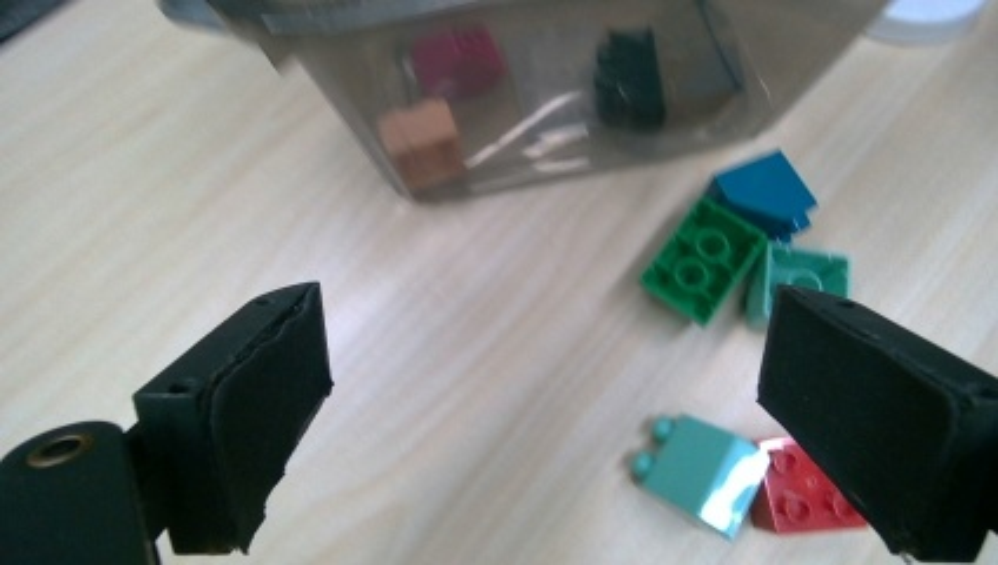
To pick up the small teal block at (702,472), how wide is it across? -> Something like 3.0cm.
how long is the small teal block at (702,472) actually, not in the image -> About 4.3cm, I think.
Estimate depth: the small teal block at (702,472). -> It's roughly 17.4cm from the lens.
